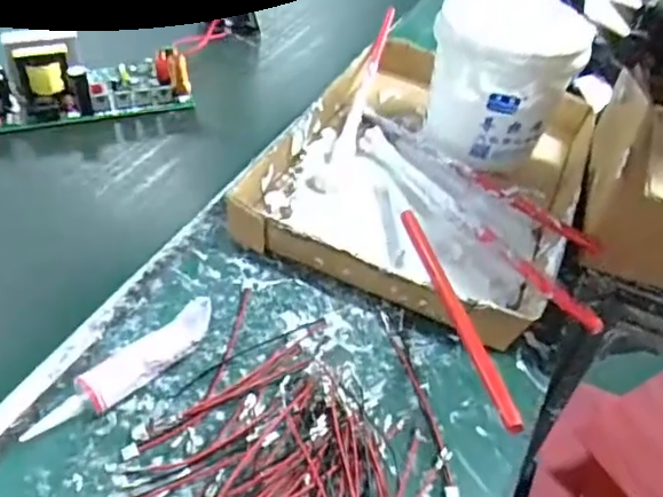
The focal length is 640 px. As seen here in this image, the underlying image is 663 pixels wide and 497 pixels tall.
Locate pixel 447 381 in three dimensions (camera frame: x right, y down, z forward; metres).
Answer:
(0.076, 0.087, 0.424)

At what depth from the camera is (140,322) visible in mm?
433

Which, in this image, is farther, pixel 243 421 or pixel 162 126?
pixel 162 126

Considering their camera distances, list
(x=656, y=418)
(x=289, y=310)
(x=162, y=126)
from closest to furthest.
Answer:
(x=289, y=310) < (x=162, y=126) < (x=656, y=418)

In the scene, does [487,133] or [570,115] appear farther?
[570,115]

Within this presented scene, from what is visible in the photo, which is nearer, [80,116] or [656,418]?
[80,116]

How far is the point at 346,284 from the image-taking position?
475 millimetres

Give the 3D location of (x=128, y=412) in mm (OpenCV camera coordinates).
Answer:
(-122, 99, 383)

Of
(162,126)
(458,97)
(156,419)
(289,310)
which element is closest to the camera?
(156,419)

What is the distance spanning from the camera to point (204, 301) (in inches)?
16.14

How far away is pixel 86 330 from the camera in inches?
16.75

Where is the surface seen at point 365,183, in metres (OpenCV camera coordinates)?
(0.030, -0.056, 0.559)

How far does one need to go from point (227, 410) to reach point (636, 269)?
43.1 cm

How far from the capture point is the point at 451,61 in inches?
21.83

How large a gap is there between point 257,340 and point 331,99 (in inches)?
11.83

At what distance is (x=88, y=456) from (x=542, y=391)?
0.285 meters

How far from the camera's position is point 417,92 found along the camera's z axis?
668mm

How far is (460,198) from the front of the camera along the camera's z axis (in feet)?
1.876

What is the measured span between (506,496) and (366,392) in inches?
3.95

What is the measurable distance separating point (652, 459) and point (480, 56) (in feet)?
2.119

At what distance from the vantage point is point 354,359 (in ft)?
1.407

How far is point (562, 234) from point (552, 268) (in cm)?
3.9

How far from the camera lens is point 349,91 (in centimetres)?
64.4
